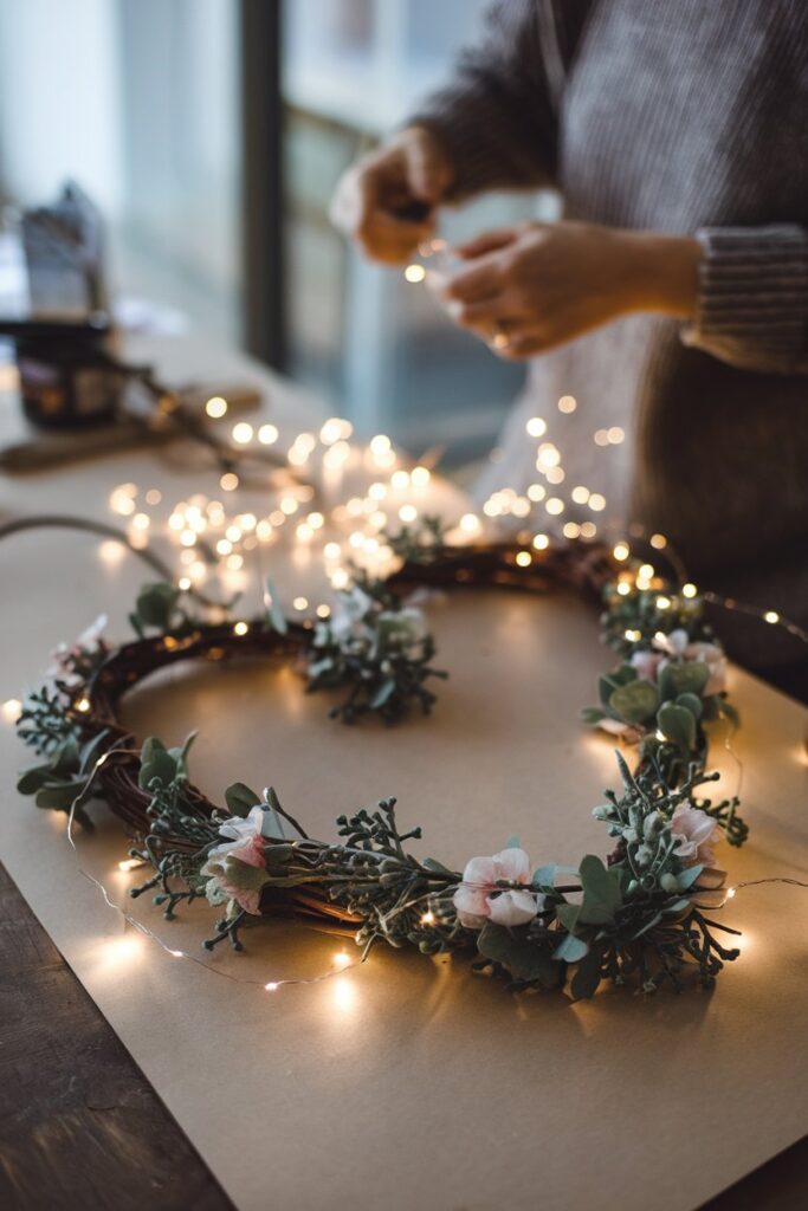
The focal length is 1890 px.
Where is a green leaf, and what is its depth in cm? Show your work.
Pixel: (516, 954)
Edge pixels: (480, 932), (557, 978)
Size in the image = √((557 - 480)² + (978 - 932)²) = 90 px
True size ≈ 4.1 cm
Depth = focal length × true size / size in the image = 1890 × 4.1 / 90 = 86.1 cm
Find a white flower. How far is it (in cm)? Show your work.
Pixel: (495, 898)
Edge pixels: (457, 912), (529, 873)
Size in the image = √((529 - 457)² + (912 - 873)²) = 82 px
True size ≈ 3.7 cm
Depth = focal length × true size / size in the image = 1890 × 3.7 / 82 = 85.3 cm
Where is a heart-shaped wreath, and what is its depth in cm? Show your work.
Pixel: (369, 846)
Edge pixels: (18, 730), (745, 827)
Size in the image = √((745 - 18)² + (827 - 730)²) = 733 px
True size ≈ 35.1 cm
Depth = focal length × true size / size in the image = 1890 × 35.1 / 733 = 90.5 cm
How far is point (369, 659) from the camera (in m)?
1.030
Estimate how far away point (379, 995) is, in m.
0.860
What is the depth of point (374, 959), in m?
0.878
